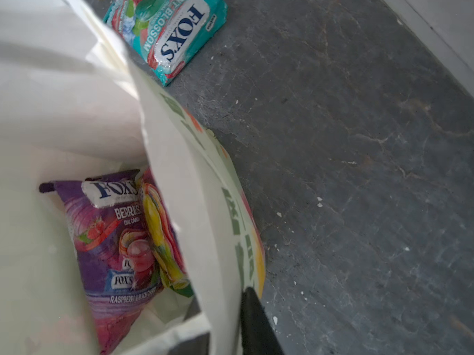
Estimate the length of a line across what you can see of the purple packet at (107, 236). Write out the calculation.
Real span ≈ 12.6 cm
Edge pixels: (88, 178), (135, 320)
Apparent span = sqrt((135 - 88)^2 + (320 - 178)^2) = 150 px
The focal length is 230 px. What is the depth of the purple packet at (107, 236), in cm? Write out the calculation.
Depth = focal length * real span / apparent span = 230 * 12.6 / 150 = 19.3 cm
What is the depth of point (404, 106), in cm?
28.1
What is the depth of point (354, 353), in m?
0.27
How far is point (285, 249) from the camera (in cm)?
29.1
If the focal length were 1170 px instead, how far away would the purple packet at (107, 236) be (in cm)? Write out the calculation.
Depth = focal length * real span / apparent span = 1170 * 12.6 / 150 = 98.3 cm
